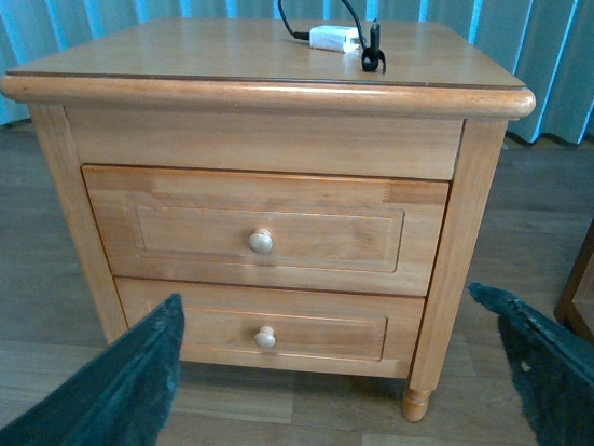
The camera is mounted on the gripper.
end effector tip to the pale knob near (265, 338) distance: 447 millimeters
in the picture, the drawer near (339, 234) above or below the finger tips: above
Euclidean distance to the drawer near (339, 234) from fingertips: 352 millimeters
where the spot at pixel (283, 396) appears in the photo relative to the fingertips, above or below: below
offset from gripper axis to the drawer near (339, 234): right 34 millimeters / down 180 millimeters
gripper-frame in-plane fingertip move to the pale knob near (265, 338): left 49 millimeters / down 330 millimeters
